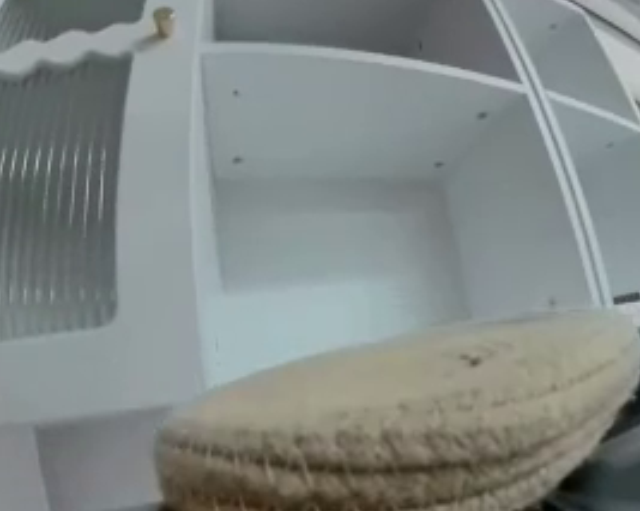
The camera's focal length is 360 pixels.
what is distance of pixel column 116, row 147 to the camera
(A) 120 millimetres
(B) 274 millimetres
(C) 181 millimetres
(B) 274 millimetres
What's the distance between pixel column 487, row 20 and pixel column 377, row 113?
(A) 510 millimetres
(B) 121 millimetres
(C) 249 millimetres
(D) 59 millimetres
(C) 249 millimetres
the depth at pixel column 336, row 85?
(A) 1889 millimetres
(B) 676 millimetres
(C) 405 millimetres
(D) 1130 millimetres
(C) 405 millimetres
